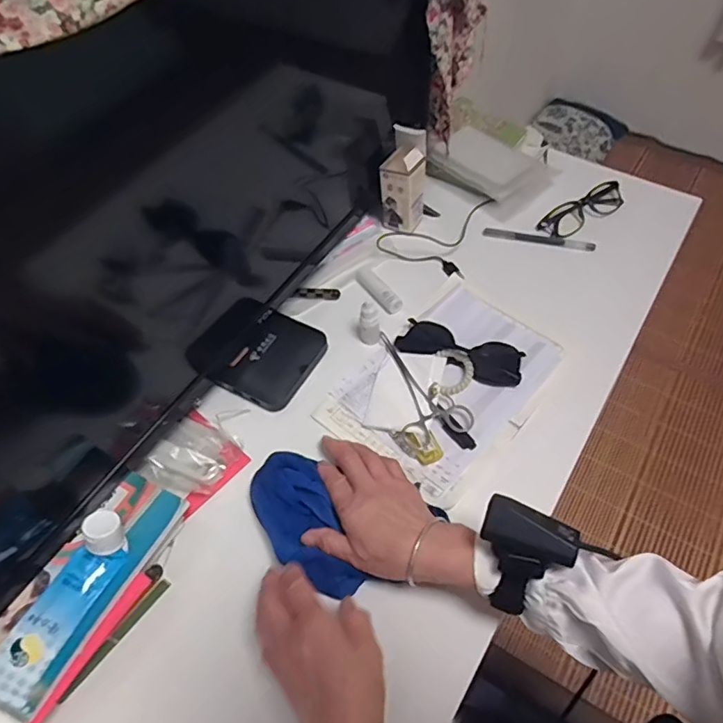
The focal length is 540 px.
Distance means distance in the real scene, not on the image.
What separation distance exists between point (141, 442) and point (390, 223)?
1.304 feet

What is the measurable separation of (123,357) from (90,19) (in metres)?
0.388

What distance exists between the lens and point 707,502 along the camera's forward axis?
91.6cm

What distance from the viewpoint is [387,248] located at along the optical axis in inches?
27.14

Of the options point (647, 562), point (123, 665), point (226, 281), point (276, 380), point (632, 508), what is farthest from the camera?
point (632, 508)

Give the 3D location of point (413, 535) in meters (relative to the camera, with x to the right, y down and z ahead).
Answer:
(0.043, 0.142, 0.428)

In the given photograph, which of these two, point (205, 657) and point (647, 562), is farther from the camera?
point (205, 657)

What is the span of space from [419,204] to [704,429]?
2.409ft

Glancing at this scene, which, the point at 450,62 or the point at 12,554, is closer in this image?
the point at 12,554

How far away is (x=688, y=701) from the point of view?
0.335 m

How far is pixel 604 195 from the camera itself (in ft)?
2.344

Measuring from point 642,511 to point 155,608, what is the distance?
0.806 metres

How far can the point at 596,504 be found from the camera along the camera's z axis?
0.914 m

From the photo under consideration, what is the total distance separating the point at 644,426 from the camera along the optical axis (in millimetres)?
1014

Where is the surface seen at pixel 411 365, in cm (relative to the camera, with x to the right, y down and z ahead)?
(5.5, 0.5, 58.0)

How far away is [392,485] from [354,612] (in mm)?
115

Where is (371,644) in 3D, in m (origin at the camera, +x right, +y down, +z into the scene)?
(0.008, 0.204, 0.374)

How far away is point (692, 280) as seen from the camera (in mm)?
1236

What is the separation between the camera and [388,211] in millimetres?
691

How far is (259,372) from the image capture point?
0.582 m

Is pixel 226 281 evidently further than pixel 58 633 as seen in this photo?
Yes

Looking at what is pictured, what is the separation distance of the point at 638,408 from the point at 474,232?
0.590 m

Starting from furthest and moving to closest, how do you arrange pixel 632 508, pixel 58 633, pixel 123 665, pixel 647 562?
1. pixel 632 508
2. pixel 123 665
3. pixel 58 633
4. pixel 647 562
